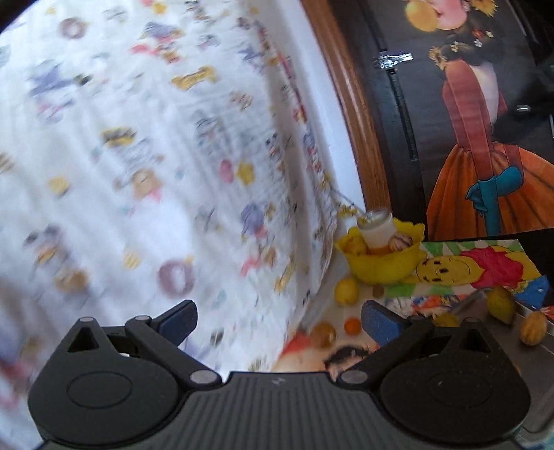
- width of the yellow-green fruit located at (347, 288): 2.0 inches
- the printed white cloth located at (162, 174) camera distance: 8.7 inches
- nearer to lens (the small orange located at (353, 325) / the yellow-green fruit located at (347, 288)): the small orange
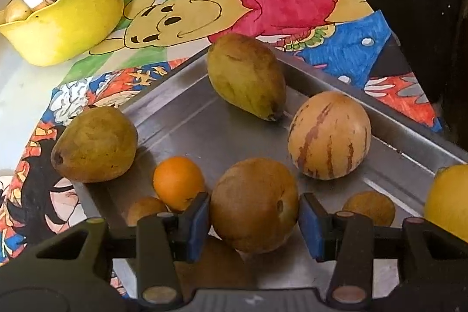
- width of the brown striped fruit located at (330, 128): 1.9 inches
- the steel tray located at (178, 116) camera distance: 10.4 inches
- nearer to lens (the brown striped fruit located at (330, 128) / the yellow bowl located at (67, 28)): the brown striped fruit
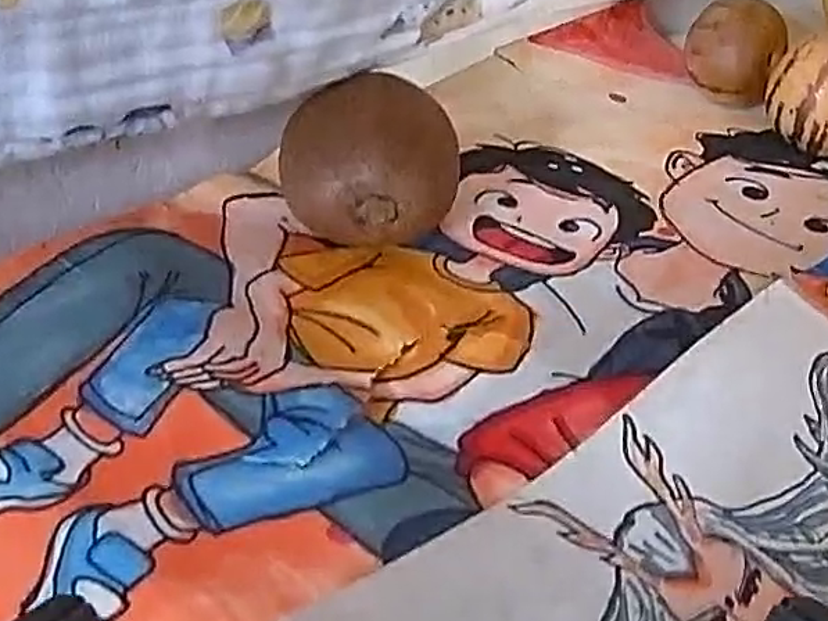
- width of the brown fruit located at (372, 154): 2.2 inches
- the brown fruit located at (372, 154) camera distance: 11.7 inches
